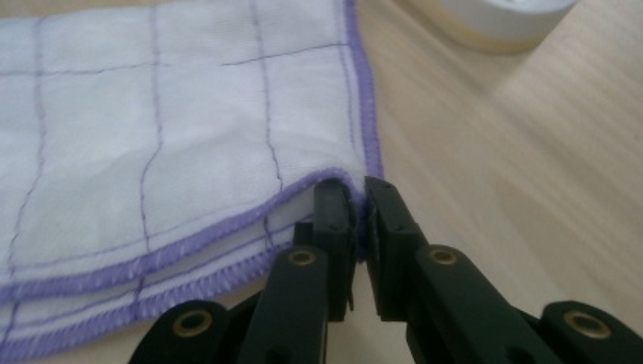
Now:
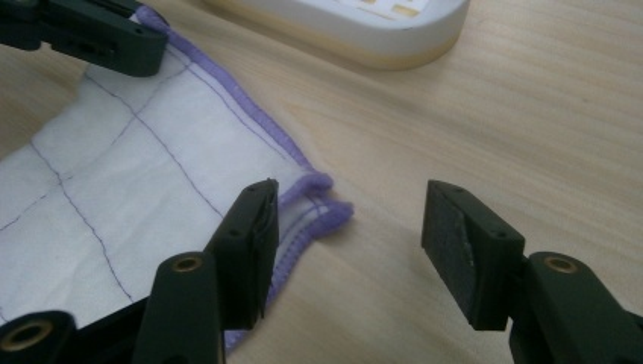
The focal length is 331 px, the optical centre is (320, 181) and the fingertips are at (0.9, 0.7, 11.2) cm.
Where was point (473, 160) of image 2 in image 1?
[520, 154]
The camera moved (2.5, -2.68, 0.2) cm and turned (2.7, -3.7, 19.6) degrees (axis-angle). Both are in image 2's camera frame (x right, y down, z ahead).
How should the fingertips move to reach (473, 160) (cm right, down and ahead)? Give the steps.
In image 1: (520, 154)
Lens distortion: small
Corrected for the turn = (520, 154) rotated by (-2.7, 3.7, -19.6) degrees = (529, 97)
Parallax in y = 97 - 160 = -63 px
Pixels from centre = 97 - 181 = -84 px
Depth = (focal length * move down - pixels from centre * move ahead) / parallax = (331 * (-2.68) - (-84) * 0.2) / (-63) = (-887.08 - (-16.8)) / (-63) = -870.28 / (-63) = 13.8 cm
Right of the camera = (x - centre x) * depth / focal length = (473 - 320) * 13.8 / 331 = 6.4 cm
Down from the camera = (y - centre y) * depth / focal length = (160 - 181) * 13.8 / 331 = -0.9 cm
Offset = (right, down, depth) - fingertips = (6.4, -0.9, 13.8) - (0.9, 0.7, 11.2) = (5.5, -1.6, 2.6) cm
Between the fingers? no
